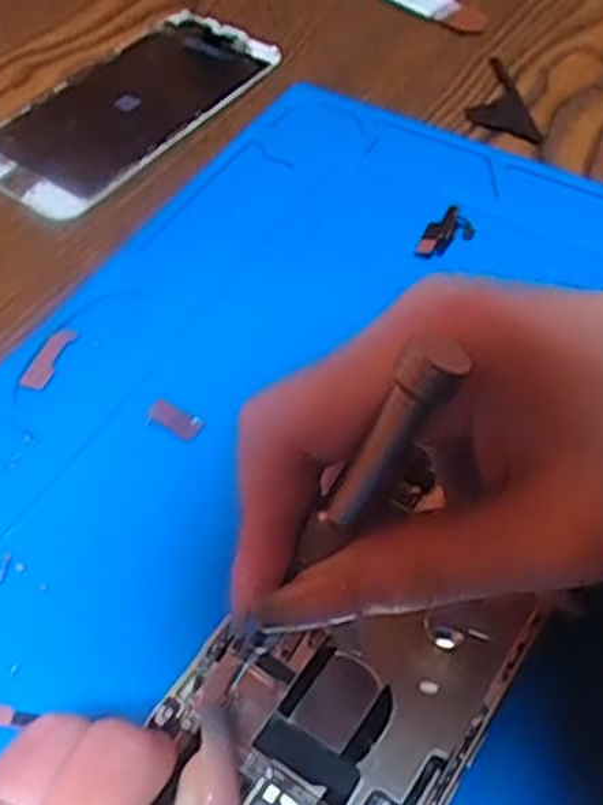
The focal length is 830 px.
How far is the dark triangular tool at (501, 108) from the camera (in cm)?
34.5
